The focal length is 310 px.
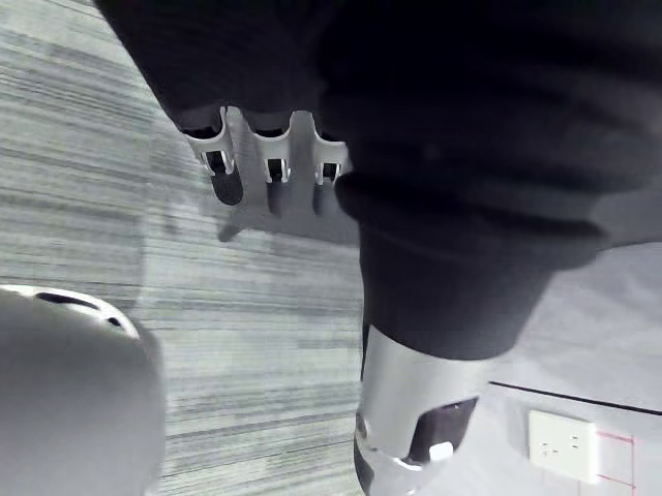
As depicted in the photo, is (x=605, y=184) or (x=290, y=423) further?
(x=290, y=423)

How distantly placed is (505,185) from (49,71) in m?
0.66

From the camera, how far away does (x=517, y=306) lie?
10.5 cm

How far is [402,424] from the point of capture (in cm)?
9.8

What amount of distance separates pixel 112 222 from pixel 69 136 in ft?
0.45

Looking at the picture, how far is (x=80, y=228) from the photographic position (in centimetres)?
46.4

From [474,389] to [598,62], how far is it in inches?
3.63

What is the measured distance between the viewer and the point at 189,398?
528 millimetres

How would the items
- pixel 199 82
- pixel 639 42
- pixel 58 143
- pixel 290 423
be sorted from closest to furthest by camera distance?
pixel 639 42 → pixel 199 82 → pixel 58 143 → pixel 290 423

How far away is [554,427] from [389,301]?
0.53m

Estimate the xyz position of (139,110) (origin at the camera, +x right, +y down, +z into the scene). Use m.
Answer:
(-0.326, -0.238, 0.507)

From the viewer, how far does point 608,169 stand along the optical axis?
8.0 cm

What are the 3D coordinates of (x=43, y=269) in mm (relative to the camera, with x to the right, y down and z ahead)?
(-417, 17, 438)

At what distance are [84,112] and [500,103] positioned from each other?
2.014ft

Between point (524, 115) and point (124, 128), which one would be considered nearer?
point (524, 115)

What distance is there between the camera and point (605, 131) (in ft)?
0.24

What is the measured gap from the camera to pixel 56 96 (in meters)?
0.46

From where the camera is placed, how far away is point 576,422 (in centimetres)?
42.8

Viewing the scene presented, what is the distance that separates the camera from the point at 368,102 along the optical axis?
79mm

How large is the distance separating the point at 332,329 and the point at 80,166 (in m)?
0.52

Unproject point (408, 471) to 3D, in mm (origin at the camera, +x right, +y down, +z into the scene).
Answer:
(23, 72, 104)

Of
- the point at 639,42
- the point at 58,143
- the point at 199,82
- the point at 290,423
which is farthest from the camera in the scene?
the point at 290,423

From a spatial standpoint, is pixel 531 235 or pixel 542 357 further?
pixel 542 357
